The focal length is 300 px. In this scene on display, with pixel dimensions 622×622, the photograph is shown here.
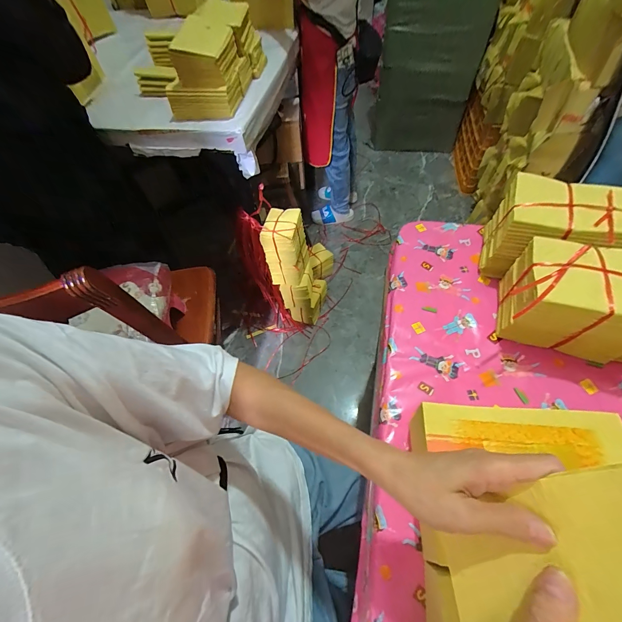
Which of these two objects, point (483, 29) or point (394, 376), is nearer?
point (394, 376)

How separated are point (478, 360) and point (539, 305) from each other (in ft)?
0.416

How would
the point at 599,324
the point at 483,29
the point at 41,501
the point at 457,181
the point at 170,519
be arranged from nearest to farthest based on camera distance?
the point at 41,501 → the point at 170,519 → the point at 599,324 → the point at 483,29 → the point at 457,181

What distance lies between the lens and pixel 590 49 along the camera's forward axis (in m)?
0.895

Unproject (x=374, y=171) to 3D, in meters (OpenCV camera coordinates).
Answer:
(0.391, -0.861, 1.878)

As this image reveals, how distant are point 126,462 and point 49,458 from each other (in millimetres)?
57

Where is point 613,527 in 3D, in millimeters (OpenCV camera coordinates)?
(179, 128, 180)

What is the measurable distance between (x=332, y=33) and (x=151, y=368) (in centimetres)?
129.1

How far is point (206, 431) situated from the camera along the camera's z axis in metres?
0.332

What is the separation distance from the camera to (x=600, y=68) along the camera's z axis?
85.7cm

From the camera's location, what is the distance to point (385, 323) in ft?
1.847

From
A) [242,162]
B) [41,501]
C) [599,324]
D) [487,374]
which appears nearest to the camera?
[41,501]

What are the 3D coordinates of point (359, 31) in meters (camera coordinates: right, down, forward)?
(0.158, -0.915, 0.994)

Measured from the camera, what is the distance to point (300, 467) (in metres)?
0.563

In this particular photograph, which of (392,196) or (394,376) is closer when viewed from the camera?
(394,376)

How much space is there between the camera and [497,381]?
1.553 feet

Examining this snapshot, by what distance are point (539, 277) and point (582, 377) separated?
18.4 cm

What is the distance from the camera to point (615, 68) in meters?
0.822

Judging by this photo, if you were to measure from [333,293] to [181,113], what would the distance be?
901 mm

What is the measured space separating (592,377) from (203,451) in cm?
58.1

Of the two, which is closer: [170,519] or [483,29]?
[170,519]

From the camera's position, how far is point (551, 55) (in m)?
1.112

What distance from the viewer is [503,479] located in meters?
0.218
